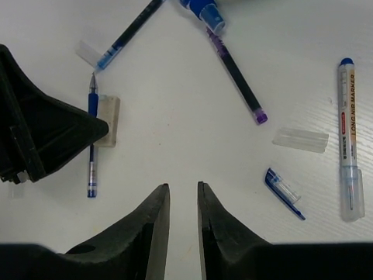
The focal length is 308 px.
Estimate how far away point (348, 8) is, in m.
0.270
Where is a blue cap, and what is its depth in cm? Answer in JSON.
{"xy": [284, 191], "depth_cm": 26.0}
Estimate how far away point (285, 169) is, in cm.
26.5
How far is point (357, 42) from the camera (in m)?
0.263
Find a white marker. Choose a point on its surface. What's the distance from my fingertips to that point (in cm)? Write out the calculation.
Where the fingertips would meet: pixel (183, 190), depth ≈ 14.9 cm
White marker: pixel (349, 141), depth ≈ 24.4 cm
Forward = object depth - fingertip depth = 24.4 - 14.9 = 9.5 cm
Right of the fingertips ≈ 13.0 cm
Down from the fingertips ≈ -2.7 cm
Distance = √(forward² + right² + down²) = √(9.5² + 13.0² + (-2.7)²) = 16.3 cm
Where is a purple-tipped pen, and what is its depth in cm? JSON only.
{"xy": [235, 75], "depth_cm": 28.6}
